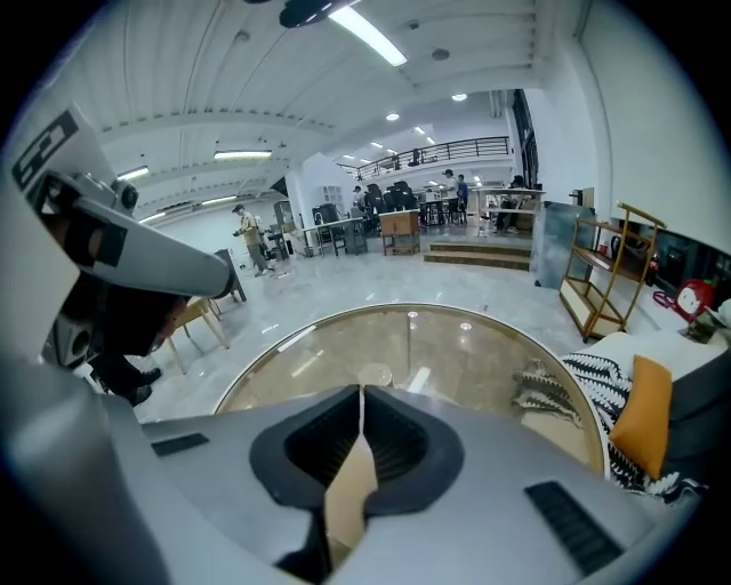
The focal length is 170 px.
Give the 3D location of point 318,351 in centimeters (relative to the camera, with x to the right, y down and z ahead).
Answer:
(-11.9, 13.2, 40.8)

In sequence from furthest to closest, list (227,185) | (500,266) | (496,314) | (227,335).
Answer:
1. (227,185)
2. (500,266)
3. (227,335)
4. (496,314)

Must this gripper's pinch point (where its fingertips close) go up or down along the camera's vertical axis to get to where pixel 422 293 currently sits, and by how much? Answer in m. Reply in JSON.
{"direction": "up", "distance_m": 0.096}

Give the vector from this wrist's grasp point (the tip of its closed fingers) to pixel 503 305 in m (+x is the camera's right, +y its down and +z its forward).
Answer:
(1.039, 0.005, 0.994)

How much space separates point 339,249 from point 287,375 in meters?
4.328

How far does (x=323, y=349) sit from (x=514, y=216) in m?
3.930

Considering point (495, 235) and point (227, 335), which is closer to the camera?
point (227, 335)

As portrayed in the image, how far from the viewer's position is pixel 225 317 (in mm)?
1683

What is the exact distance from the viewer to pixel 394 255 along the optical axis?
3.018 meters

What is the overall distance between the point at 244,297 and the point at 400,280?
2.042 metres

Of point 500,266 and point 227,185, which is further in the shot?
point 227,185

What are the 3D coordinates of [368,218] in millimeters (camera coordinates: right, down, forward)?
(50, -1831, 3775)

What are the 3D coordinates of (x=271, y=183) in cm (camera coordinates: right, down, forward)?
(-297.1, -359.1, 441.8)

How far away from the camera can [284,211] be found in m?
4.847

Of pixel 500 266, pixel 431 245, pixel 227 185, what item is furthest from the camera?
pixel 227 185

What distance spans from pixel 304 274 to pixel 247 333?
1.591 metres

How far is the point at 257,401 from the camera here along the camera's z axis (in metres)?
0.271

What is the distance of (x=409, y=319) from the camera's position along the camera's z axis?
433mm

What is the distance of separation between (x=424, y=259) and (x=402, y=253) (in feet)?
2.355

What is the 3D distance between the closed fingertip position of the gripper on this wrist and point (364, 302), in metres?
1.406

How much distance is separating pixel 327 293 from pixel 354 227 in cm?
217.6

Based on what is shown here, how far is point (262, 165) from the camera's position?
3.365 metres

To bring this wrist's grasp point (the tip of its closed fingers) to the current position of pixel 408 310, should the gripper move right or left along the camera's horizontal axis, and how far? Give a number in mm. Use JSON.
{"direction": "right", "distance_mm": 116}

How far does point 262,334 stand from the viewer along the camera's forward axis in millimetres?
1260

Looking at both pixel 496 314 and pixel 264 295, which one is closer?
pixel 496 314

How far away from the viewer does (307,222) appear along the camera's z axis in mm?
4273

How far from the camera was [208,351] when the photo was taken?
1.106 meters
